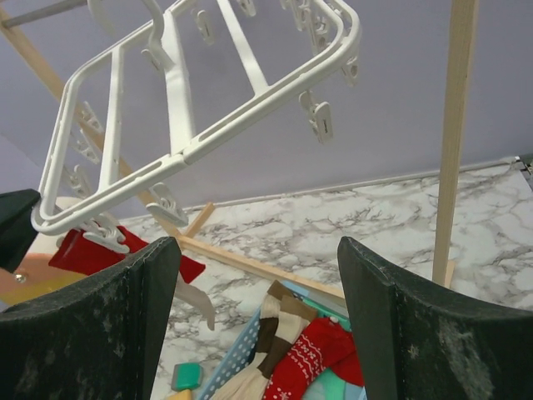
If the picture were flipped upside down, would the red sock at (322, 345) be below the small clip at (160, 191)?
(A) yes (B) no
=> (B)
To slide the small clip at (160, 191) until it touches the red sock at (322, 345), which way, right or left, must the small clip at (160, 191) be pushed as seen in the image?
(A) left (B) right
=> (B)
In this photo, which edge of the small clip at (160, 191) faces toward the red sock at (322, 345): left or right?
(A) left (B) right
=> (B)
With a dark bar growing down from the image's top, would the red sock at (322, 345) stay uncovered longer than the small clip at (160, 191)?
(A) no (B) yes
=> (B)
Would it be a mistake to say the red sock at (322, 345) is farther from the camera than the small clip at (160, 191)?
(A) no (B) yes
=> (A)
Towing the small clip at (160, 191) and the red sock at (322, 345) away from the lens together, is the small clip at (160, 191) the trailing one?
(A) yes (B) no
=> (A)
